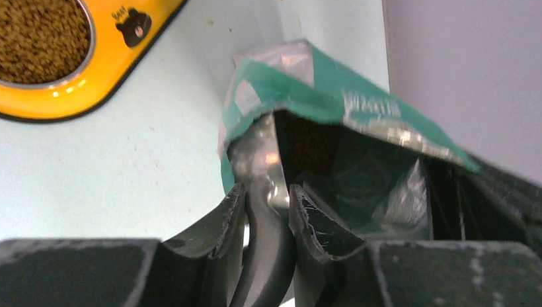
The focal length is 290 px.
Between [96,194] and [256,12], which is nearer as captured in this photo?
[96,194]

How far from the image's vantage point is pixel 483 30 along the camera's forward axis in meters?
0.561

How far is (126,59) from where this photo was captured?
389 mm

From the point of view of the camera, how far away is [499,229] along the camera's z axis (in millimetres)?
142

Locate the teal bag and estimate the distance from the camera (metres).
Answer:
(334, 104), 0.154 metres

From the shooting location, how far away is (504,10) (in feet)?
1.728

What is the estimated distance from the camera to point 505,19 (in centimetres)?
52.8

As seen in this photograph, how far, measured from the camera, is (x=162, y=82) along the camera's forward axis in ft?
1.437

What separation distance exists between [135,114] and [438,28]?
25.60 inches

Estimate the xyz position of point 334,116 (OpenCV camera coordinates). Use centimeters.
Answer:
(3.3, -1.9, 14.7)

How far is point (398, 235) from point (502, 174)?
2.73 inches

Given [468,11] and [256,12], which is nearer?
[256,12]

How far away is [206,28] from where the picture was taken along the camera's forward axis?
0.464 meters

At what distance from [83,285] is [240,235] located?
73 mm

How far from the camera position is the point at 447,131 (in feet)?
2.189

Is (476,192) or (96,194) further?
(96,194)

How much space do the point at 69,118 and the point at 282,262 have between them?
404 millimetres

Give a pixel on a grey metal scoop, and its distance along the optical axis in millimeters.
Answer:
[256, 154], 146 millimeters

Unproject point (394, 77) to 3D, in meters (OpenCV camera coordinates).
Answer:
(0.327, -0.200, 0.746)
